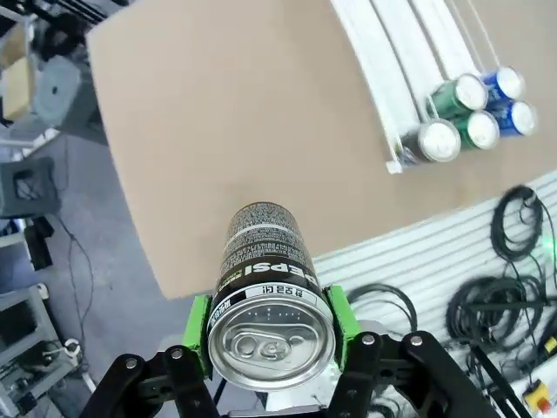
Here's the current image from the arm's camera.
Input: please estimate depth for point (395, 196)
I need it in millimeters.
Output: It's roughly 511 mm from the lens.
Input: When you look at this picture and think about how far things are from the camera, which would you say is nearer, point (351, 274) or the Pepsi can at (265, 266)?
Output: It's the Pepsi can at (265, 266).
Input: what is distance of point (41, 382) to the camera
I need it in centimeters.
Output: The camera is 131 cm from point (41, 382).
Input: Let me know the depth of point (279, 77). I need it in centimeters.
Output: Estimated at 50 cm.
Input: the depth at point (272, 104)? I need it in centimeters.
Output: Somewhere near 51 cm.
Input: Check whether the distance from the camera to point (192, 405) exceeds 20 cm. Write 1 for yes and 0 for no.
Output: 0
